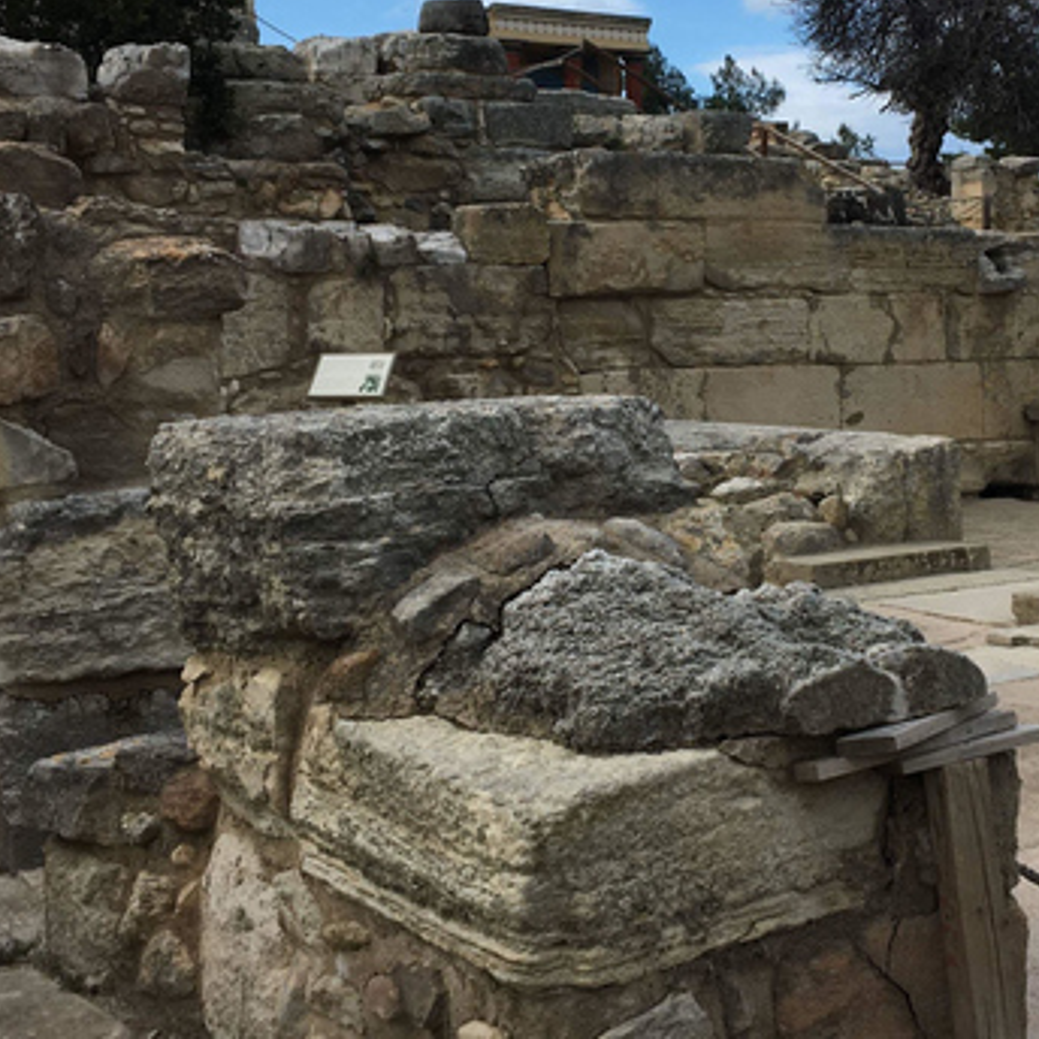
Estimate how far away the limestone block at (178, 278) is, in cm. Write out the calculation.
Edges: (94, 278), (246, 278)
Physical span ~ 39.1 cm
Span in the image = 246 - 94 = 152 px
Focal length ~ 1780 px
Distance from the camera = focal length * physical span / span in the image = 1780 * 39.1 / 152 = 457.9 cm
